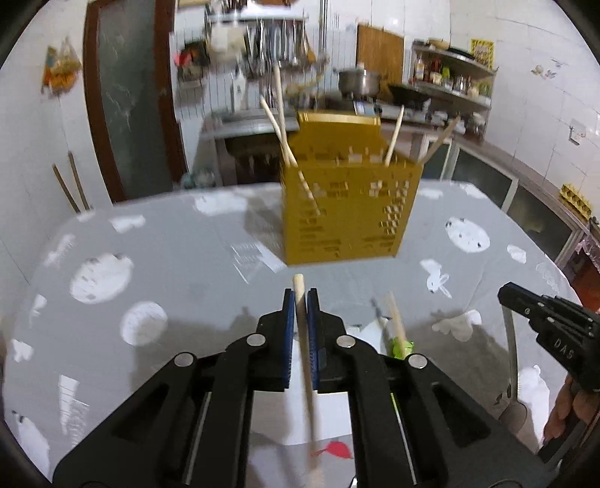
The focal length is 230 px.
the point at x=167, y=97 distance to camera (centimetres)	104
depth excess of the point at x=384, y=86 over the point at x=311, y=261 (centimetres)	103
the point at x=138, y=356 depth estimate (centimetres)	17
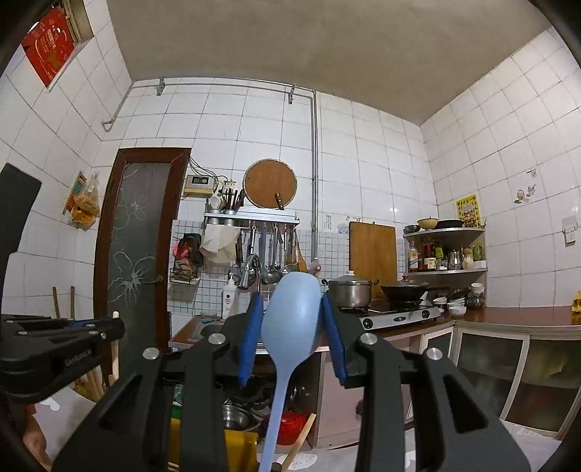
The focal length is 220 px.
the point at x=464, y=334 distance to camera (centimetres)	95
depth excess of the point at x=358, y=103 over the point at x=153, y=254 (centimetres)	63
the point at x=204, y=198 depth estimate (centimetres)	138
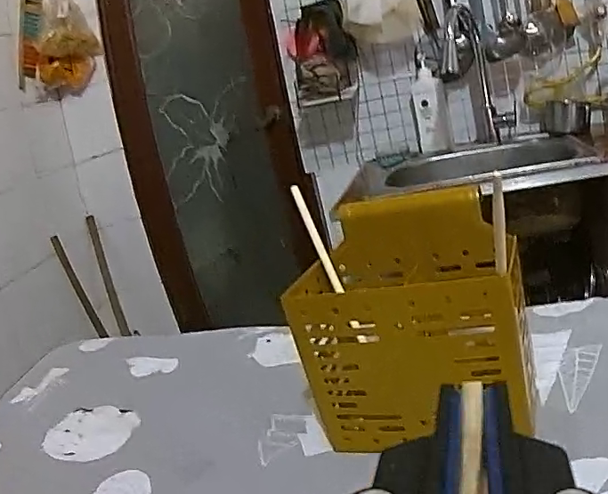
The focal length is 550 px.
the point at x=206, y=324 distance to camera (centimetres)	201
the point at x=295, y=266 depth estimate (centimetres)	185
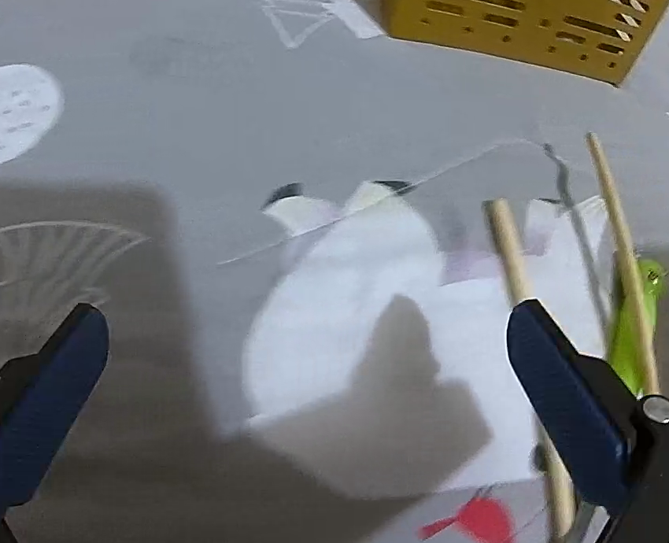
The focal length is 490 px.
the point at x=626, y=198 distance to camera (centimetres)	19
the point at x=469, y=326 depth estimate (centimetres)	15
